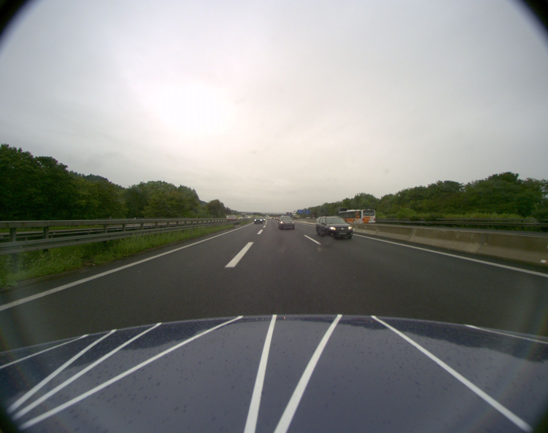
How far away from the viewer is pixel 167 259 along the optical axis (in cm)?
817

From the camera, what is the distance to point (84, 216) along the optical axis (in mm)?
33742

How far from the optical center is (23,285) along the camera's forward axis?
4.92 m

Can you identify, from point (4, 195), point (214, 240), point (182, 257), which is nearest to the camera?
point (182, 257)

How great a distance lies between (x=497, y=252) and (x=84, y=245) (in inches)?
570

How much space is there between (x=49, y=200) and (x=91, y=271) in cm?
3026

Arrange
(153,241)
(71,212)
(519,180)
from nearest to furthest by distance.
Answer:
(153,241) < (71,212) < (519,180)

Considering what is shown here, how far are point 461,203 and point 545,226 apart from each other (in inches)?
1619

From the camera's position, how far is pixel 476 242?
7.15 m

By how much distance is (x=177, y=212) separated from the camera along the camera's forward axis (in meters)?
56.0

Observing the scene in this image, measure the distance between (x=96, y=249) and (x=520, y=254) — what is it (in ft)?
49.8

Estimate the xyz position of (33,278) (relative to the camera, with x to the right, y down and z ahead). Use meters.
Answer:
(-6.44, 1.60, 5.14)

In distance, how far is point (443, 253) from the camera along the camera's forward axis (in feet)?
26.0

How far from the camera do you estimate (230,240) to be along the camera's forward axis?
565 inches

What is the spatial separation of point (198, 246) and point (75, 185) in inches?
1131

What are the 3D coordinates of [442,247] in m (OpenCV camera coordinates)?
(7.34, 1.28, 8.44)

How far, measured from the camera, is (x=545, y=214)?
16.5 meters

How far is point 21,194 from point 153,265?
28786 mm

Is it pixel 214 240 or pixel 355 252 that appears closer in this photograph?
pixel 355 252

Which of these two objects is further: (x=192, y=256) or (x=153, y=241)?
(x=153, y=241)

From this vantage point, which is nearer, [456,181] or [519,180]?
[519,180]

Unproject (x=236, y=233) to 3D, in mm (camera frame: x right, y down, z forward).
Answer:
(-3963, 1538, 19580)

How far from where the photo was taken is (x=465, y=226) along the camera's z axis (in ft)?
77.3
